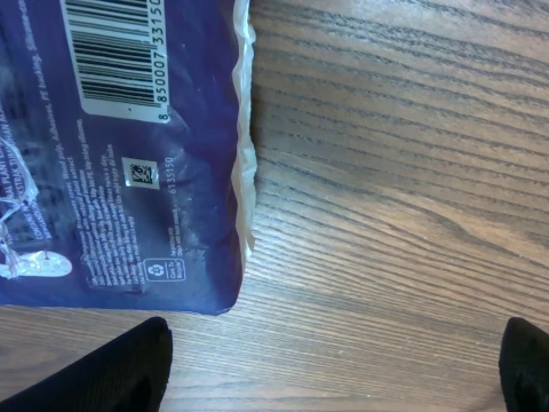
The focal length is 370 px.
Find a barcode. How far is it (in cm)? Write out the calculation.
Pixel: (116, 28)
Edge pixels: (73, 63), (165, 58)
Size in pixels = √((165 − 73)² + (63 − 58)²) = 92 px
True size ≈ 1.9 cm
Distance from the camera = focal length × true size ÷ size in pixels = 370 × 1.9 ÷ 92 = 7.6 cm
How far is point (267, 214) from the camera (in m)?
0.172
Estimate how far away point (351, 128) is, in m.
0.152
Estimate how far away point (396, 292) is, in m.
0.209
